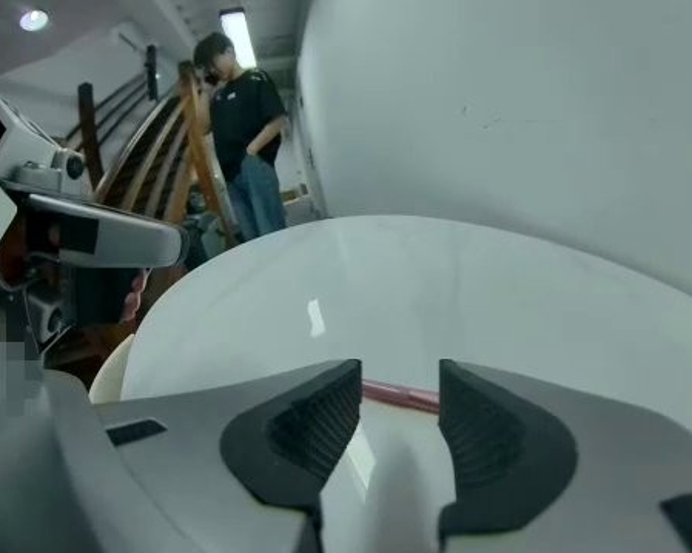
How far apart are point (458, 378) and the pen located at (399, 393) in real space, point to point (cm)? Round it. around 7 centimetres
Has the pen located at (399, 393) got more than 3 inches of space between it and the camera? yes
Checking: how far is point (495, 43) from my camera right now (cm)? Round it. around 21 centimetres
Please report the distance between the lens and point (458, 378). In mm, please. around 85 millimetres
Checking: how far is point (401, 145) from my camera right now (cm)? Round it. around 63 centimetres
